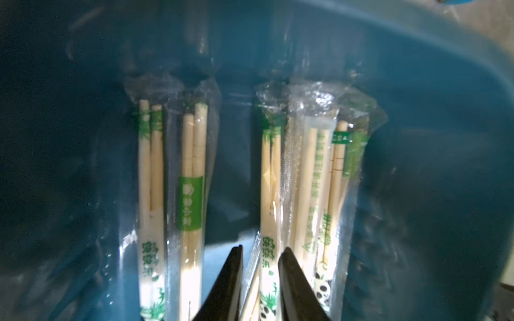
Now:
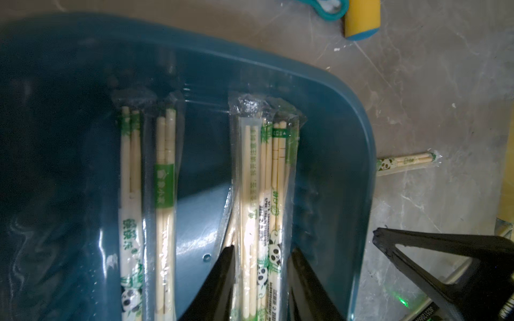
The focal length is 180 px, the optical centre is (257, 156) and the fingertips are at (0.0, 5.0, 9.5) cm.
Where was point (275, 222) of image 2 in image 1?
[324, 252]
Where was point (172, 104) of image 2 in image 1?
[204, 97]
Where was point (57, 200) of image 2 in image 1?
[65, 220]
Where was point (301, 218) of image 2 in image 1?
[358, 246]
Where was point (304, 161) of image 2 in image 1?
[370, 175]
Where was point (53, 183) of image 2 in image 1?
[60, 198]
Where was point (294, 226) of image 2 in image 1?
[350, 258]
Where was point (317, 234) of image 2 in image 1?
[377, 268]
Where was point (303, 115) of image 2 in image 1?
[383, 113]
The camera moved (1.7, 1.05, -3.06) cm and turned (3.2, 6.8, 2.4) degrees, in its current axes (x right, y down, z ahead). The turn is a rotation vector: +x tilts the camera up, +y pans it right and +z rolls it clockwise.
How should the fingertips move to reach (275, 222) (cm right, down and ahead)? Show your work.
Match in image 1: (324, 252)
Lens distortion: small
Corrected for the turn = (324, 252) rotated by (-3.2, -6.8, -2.4) degrees = (306, 259)
Shift in y = 259 - 222 = 37 px
Pixels from centre = 259 - 156 = 103 px
Depth = (focal length · move down - pixels from centre · move ahead) / shift = (180 · 1.05 - 103 · (-3.06)) / 37 = (189 - (-315.18)) / 37 = 504.18 / 37 = 13.6 cm
Right of the camera ≈ 1.3 cm
Down from the camera ≈ 4.7 cm
Offset = (right, down, depth) - fingertips = (1.3, 4.7, 13.6) - (0.0, 5.0, 9.5) = (1.3, -0.3, 4.1) cm
Would closing now pinch that exact spot? no
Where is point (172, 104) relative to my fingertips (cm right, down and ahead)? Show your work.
Match in image 1: (204, 97)
Lens distortion: small
Corrected for the turn = (204, 97) rotated by (-3.2, -6.8, -2.4) degrees = (179, 108)
Shift in x = 179 - 172 = 7 px, too small to triangulate
Estimated depth ≈ 11.1 cm
Right of the camera ≈ -5.3 cm
Down from the camera ≈ -3.0 cm
Offset = (right, down, depth) - fingertips = (-5.3, -3.0, 11.1) - (0.0, 5.0, 9.5) = (-5.3, -8.0, 1.6) cm
Would closing now pinch that exact spot? no
